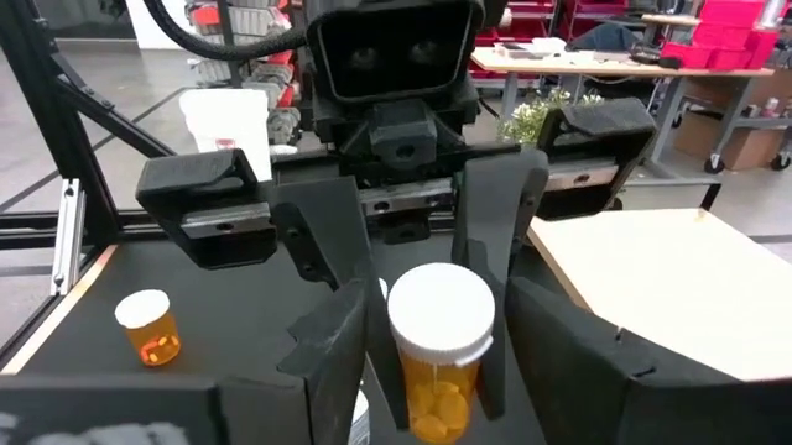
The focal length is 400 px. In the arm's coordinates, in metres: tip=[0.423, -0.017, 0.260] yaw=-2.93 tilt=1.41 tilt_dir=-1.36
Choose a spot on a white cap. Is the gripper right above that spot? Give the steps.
White cap: at (441, 302)
Where the gripper would land: (436, 291)
Offset right in the picture ~ 0.000 m
Offset up in the picture ~ -0.008 m
Picture right, in the arm's axes = (cos(yaw), sin(yaw)) = (cos(-2.93), sin(-2.93)) = (-0.978, -0.210)
Picture up, in the arm's axes = (-sin(yaw), cos(yaw)) = (0.210, -0.978)
Move = offset right * picture right + offset up * picture up = 0.000 * (-0.978, -0.210) + (-0.008) * (0.210, -0.978) = (-0.002, 0.008) m
Goal = tip + move = (0.423, -0.017) + (-0.002, 0.008) = (0.421, -0.009) m
Length of the move = sqrt((-0.002)**2 + 0.008**2) = 0.008 m
Lined up (within 0.02 m)? 0.008 < 0.02, so yes
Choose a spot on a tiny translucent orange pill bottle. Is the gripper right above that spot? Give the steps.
Tiny translucent orange pill bottle: at (144, 317)
Where the gripper would land: (436, 291)
Offset right in the picture ~ -0.253 m
Offset up in the picture ~ 0.200 m (as if seen from straight overhead; perspective puts the point's pixel below the landing spot)
Picture right, in the arm's axes = (cos(yaw), sin(yaw)) = (cos(-2.93), sin(-2.93)) = (-0.978, -0.210)
Picture up, in the arm's axes = (-sin(yaw), cos(yaw)) = (0.210, -0.978)
Move = offset right * picture right + offset up * picture up = -0.253 * (-0.978, -0.210) + 0.200 * (0.210, -0.978) = (0.289, -0.142) m
Goal = tip + move = (0.423, -0.017) + (0.289, -0.142) = (0.712, -0.159) m
Length of the move = sqrt(0.289**2 + (-0.142)**2) = 0.322 m
Lined up (within 0.02 m)? 0.322 >= 0.02, so no
